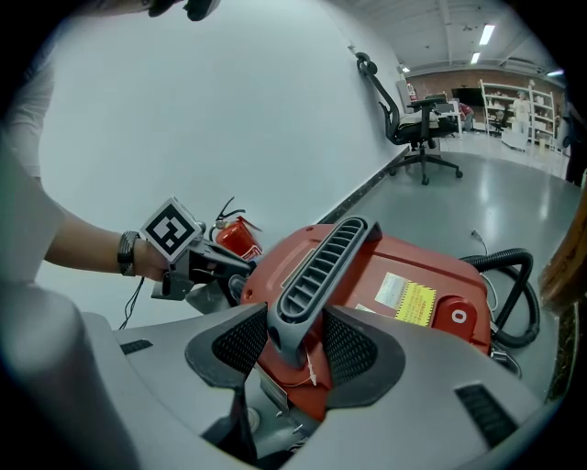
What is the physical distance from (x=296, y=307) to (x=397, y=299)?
8.2 cm

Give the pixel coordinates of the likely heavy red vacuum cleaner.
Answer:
(430, 266)

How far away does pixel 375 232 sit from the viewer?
126mm

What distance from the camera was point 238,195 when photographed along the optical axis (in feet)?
1.860

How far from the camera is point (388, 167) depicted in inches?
46.72

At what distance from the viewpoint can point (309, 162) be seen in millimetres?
708

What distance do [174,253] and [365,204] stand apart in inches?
44.70

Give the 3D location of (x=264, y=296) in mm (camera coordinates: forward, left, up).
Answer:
(142, 32, -65)

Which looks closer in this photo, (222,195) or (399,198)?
(222,195)

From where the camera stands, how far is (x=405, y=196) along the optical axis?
0.846 meters

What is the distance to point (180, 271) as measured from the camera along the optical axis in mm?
165

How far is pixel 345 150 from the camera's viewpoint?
0.827 m

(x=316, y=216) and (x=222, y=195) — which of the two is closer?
(x=222, y=195)

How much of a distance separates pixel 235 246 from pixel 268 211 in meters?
0.249

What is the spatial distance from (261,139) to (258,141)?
2.0 cm

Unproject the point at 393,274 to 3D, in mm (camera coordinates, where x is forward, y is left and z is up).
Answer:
(108, -89, -33)

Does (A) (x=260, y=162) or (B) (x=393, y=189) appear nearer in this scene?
(A) (x=260, y=162)

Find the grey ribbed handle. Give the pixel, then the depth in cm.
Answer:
(322,261), 9.8 cm

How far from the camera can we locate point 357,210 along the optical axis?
0.970 m
